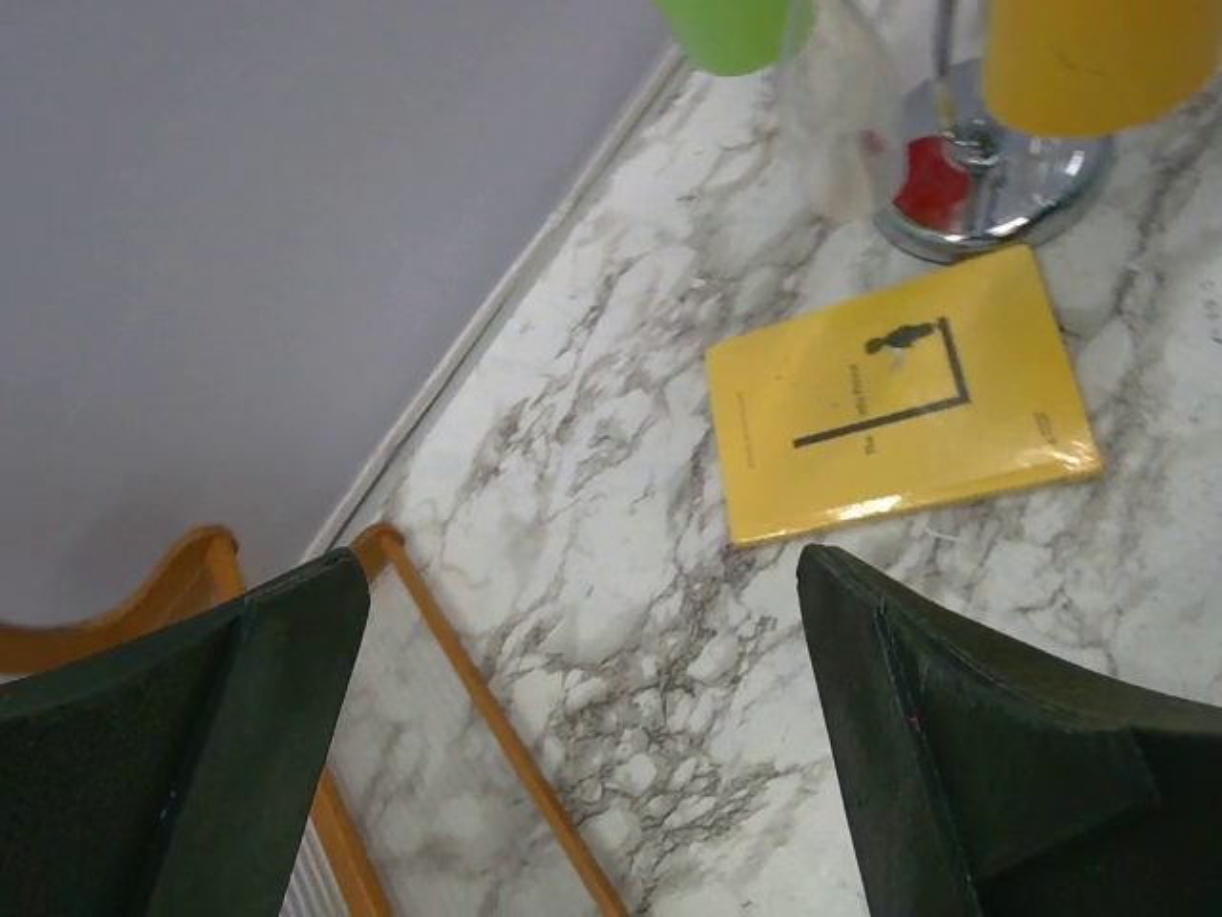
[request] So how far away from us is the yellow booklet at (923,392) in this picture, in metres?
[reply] The camera is 0.459 metres from the yellow booklet at (923,392).
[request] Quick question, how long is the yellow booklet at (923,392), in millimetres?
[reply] Maybe 214 millimetres.
